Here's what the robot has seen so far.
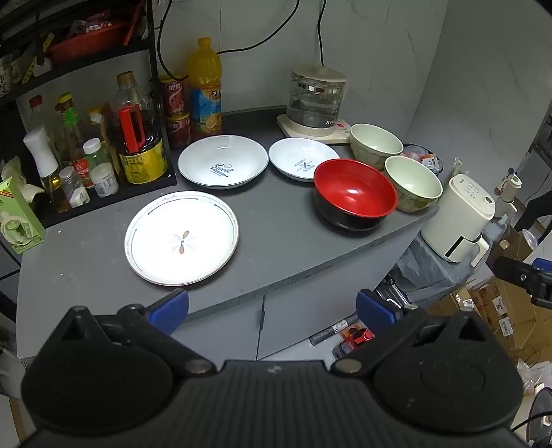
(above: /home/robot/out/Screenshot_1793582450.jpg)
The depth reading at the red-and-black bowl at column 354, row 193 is 52.5cm.
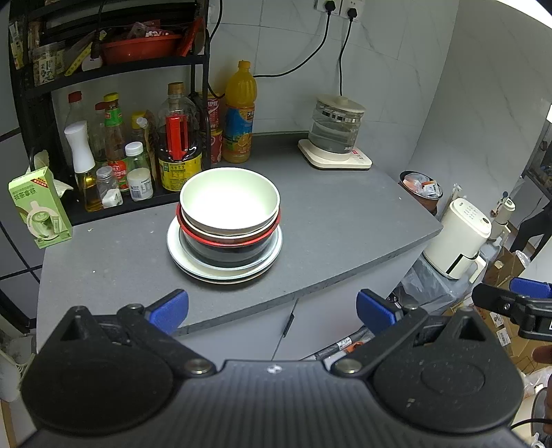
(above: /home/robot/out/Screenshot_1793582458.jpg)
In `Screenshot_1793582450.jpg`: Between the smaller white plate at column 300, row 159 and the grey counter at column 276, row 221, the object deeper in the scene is the smaller white plate.
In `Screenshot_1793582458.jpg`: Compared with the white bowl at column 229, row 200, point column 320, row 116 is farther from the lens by 26.6cm.
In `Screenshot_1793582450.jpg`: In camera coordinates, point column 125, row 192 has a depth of 48.1cm.
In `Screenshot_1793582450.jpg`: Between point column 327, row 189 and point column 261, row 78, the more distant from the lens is point column 261, row 78.
